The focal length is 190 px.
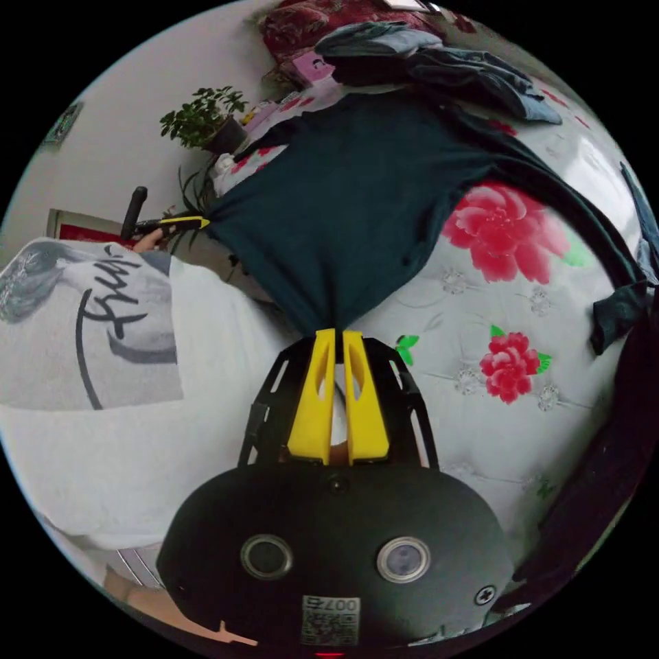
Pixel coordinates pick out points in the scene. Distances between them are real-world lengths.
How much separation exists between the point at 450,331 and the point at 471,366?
6.0cm

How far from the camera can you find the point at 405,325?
0.946ft

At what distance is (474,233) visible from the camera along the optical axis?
0.783ft

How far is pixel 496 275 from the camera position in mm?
222

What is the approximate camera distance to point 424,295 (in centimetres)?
27.9

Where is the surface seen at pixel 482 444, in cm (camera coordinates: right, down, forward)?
(22.6, 16.1, 20.9)

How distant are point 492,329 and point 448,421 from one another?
0.149 meters

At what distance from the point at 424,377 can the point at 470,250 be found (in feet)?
0.709

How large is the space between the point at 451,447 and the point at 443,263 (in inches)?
11.27

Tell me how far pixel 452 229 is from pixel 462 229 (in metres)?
0.018

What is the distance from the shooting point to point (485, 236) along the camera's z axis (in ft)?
0.752

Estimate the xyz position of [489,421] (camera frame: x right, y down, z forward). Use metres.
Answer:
(0.232, 0.125, 0.210)

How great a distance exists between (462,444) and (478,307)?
0.206 metres

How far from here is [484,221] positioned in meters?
0.228

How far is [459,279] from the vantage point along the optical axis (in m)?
0.253

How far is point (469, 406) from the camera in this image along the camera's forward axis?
0.746 feet

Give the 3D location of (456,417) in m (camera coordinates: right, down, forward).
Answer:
(0.184, 0.118, 0.235)

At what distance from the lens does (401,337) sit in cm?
28.9
